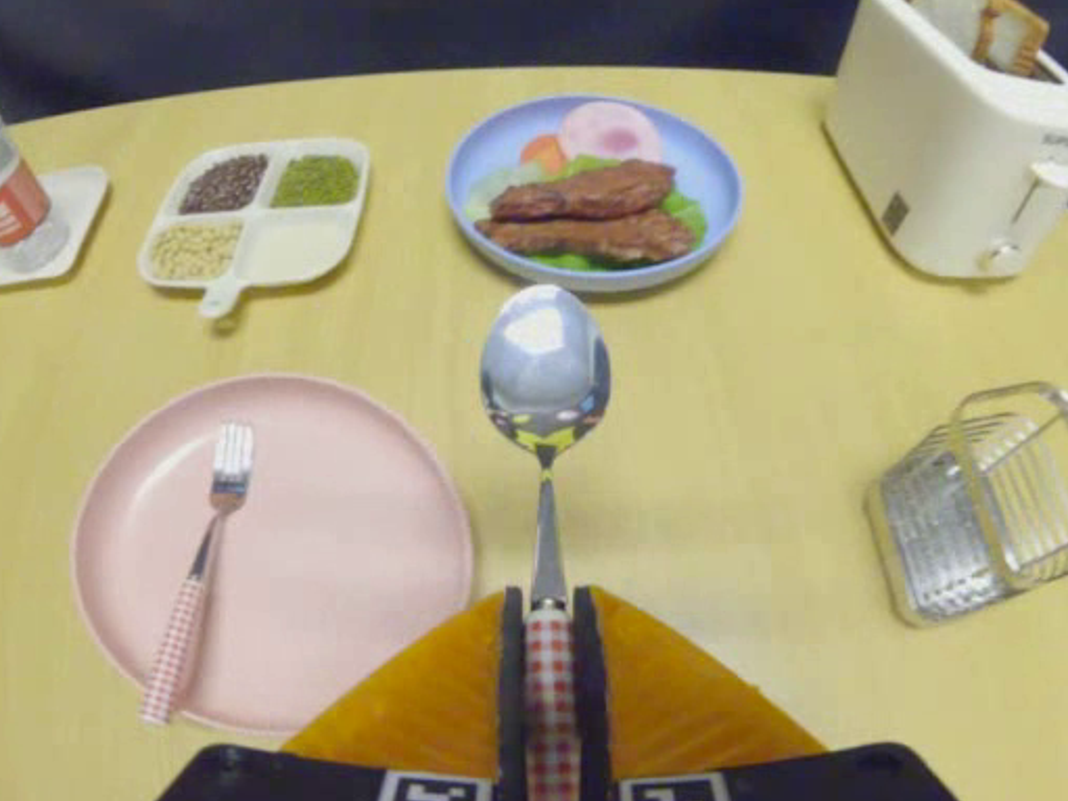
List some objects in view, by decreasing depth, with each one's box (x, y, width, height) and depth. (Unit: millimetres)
- blue plate: [447, 94, 295, 199]; 485 mm
- brown sausage: [491, 161, 184, 61]; 432 mm
- white divided dish: [138, 138, 232, 182]; 431 mm
- brown sausage: [479, 209, 217, 55]; 409 mm
- silver fork: [140, 420, 115, 306]; 332 mm
- pink plate: [73, 374, 401, 362]; 302 mm

